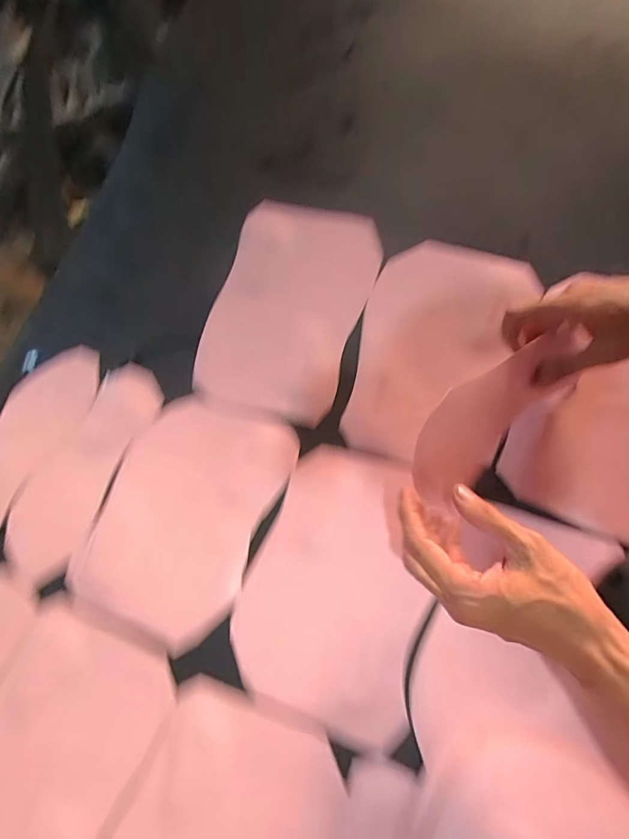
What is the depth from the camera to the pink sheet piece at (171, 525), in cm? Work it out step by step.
Edge pixels: (271, 421), (164, 645)
Real size parallel to the image plane ≈ 27.8 cm
Size in pixels = √((271 − 164)² + (645 − 421)²) = 248 px
Focal length ≈ 430 px
Depth = focal length × real size ÷ size in pixels = 430 × 27.8 ÷ 248 = 48.2 cm
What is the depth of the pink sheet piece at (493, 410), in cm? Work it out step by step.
Edge pixels: (567, 327), (417, 493)
Real size parallel to the image plane ≈ 21.0 cm
Size in pixels = √((567 − 417)² + (493 − 327)²) = 224 px
Depth = focal length × real size ÷ size in pixels = 430 × 21.0 ÷ 224 = 40.3 cm
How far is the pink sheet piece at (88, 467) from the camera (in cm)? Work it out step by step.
Edge pixels: (146, 371), (22, 581)
Real size parallel to the image plane ≈ 28.8 cm
Size in pixels = √((146 − 22)² + (581 − 371)²) = 244 px
Depth = focal length × real size ÷ size in pixels = 430 × 28.8 ÷ 244 = 50.8 cm
